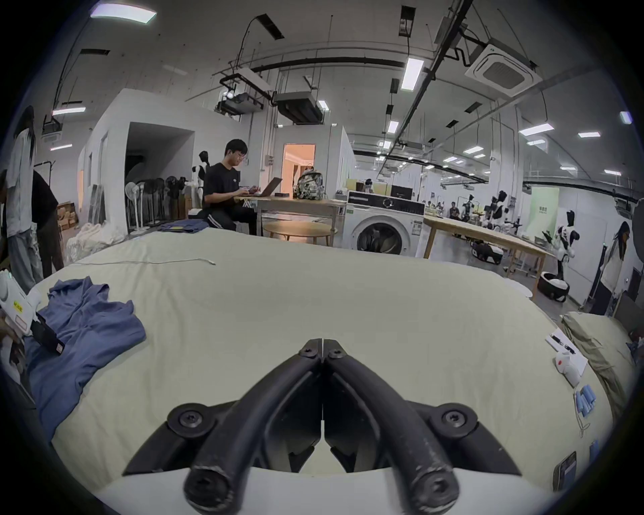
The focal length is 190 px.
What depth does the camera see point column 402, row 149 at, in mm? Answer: Approx. 6974 millimeters
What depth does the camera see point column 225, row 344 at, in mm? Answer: Approx. 296 millimeters
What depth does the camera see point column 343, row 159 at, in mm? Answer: Approx. 6202 millimeters
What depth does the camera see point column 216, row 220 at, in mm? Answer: Approx. 1472 millimeters
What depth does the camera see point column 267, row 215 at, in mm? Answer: Approx. 1826 millimeters
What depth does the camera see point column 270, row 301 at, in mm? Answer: Approx. 443 millimeters
